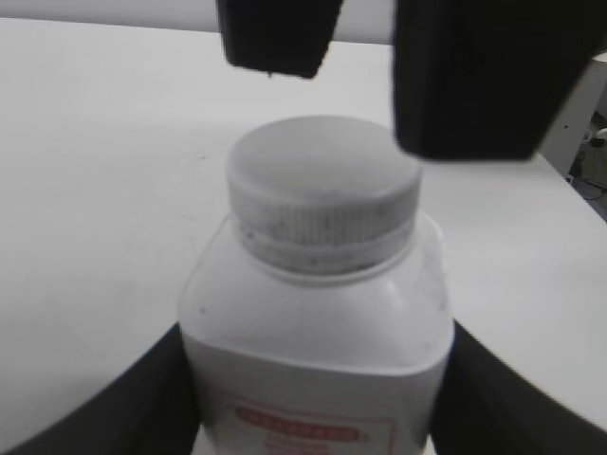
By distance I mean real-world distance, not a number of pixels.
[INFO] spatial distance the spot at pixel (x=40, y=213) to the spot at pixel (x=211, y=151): 10.5 centimeters.
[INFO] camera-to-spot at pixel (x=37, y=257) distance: 21.2 centimeters.
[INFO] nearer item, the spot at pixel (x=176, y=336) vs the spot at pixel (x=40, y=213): The spot at pixel (x=176, y=336).
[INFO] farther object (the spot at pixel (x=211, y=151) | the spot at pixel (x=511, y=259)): The spot at pixel (x=211, y=151).
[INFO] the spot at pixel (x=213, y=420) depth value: 10.1 centimeters.
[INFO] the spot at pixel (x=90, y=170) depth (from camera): 27.5 centimeters.
